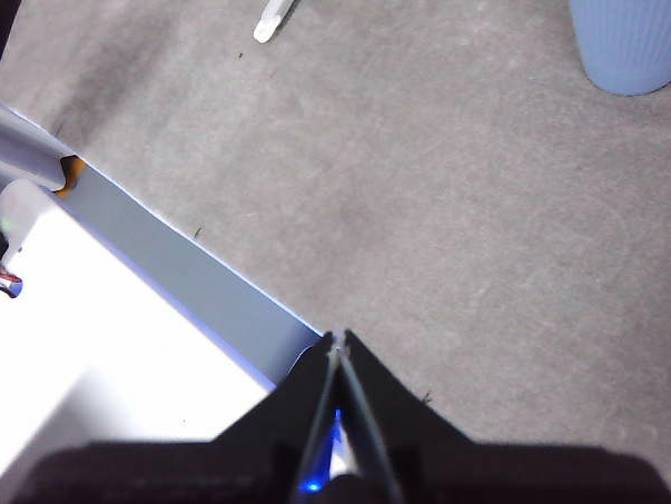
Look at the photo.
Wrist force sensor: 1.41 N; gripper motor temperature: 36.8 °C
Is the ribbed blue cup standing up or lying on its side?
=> Standing up
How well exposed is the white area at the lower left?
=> It is overexposed, so much of its detail is washed out.
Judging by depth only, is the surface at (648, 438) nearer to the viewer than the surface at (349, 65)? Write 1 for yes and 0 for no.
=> 1
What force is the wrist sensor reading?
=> 1.41 N
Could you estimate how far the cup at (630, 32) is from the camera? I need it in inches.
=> 9.1 in
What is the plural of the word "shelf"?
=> Shelves
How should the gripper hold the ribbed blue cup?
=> Gently, around its sides
